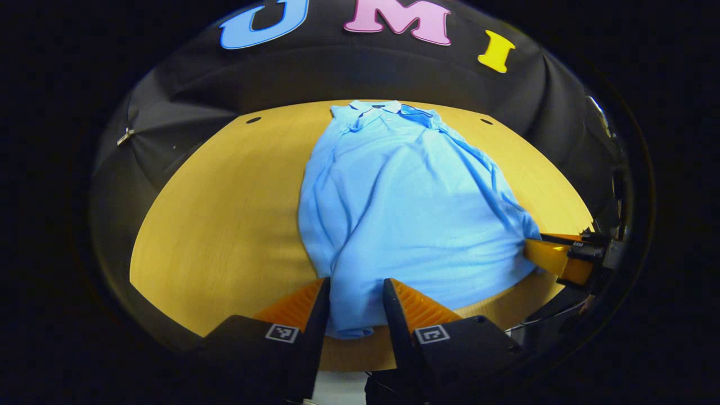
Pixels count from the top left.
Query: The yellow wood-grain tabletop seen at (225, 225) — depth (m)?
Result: 0.184
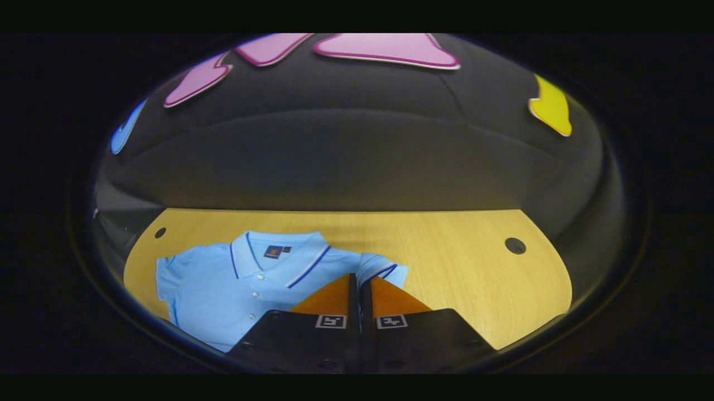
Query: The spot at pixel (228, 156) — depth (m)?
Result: 0.192
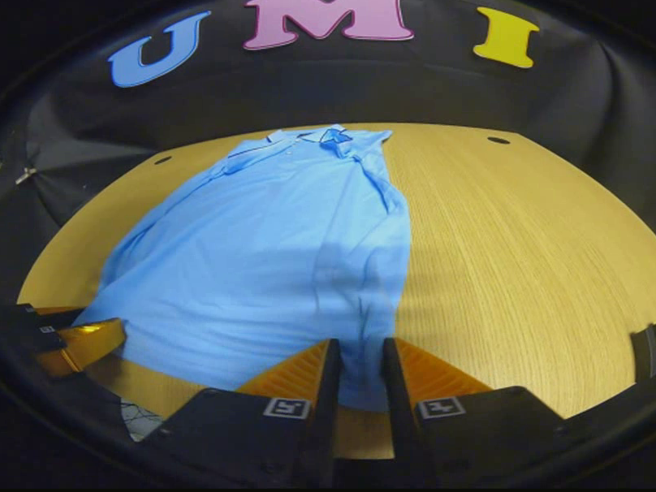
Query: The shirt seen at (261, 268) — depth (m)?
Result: 0.203
